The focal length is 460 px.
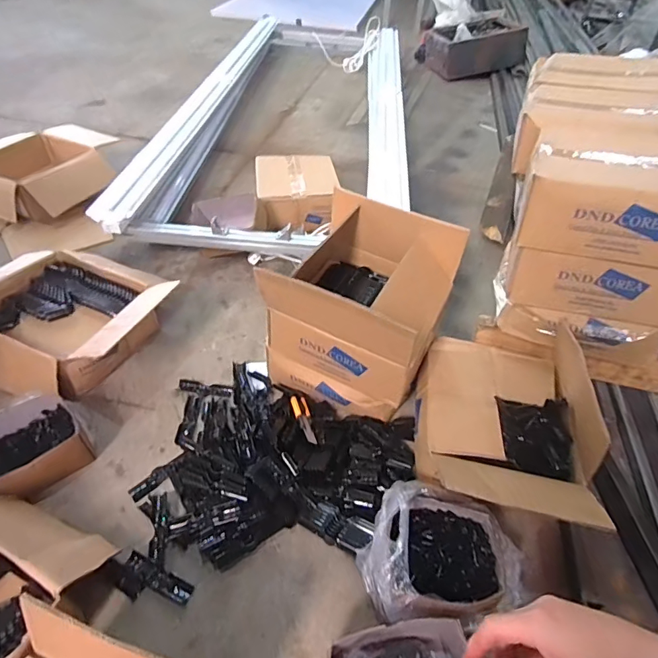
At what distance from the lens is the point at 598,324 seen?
3.039ft

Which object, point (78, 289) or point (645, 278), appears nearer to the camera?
point (645, 278)

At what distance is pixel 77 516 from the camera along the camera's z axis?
0.857m

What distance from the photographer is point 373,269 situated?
105.6 cm

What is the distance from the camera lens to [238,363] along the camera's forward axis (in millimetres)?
1143

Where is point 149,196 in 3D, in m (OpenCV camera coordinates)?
(-0.557, -0.411, 1.437)

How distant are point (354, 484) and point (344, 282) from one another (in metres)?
0.446

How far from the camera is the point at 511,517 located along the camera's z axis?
0.889 metres

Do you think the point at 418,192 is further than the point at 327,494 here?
Yes

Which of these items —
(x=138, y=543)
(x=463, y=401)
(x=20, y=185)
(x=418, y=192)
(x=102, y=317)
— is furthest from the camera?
(x=418, y=192)

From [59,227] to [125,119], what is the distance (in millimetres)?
913

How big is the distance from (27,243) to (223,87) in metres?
1.102

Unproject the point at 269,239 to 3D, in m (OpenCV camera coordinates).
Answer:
(-0.171, -0.256, 1.331)

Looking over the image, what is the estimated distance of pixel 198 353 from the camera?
1.173m

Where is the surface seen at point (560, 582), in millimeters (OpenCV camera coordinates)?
(404, 444, 808)

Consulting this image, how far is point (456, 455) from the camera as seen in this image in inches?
33.25

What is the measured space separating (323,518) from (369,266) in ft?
1.783

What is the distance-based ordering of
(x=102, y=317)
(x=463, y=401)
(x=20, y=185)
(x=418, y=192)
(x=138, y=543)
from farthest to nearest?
(x=418, y=192)
(x=20, y=185)
(x=102, y=317)
(x=463, y=401)
(x=138, y=543)

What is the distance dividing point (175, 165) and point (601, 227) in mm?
1356

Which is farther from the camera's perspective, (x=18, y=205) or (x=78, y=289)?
(x=18, y=205)

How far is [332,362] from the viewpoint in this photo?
37.04 inches

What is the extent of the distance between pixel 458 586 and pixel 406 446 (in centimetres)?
30.3

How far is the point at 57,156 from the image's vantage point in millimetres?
1737
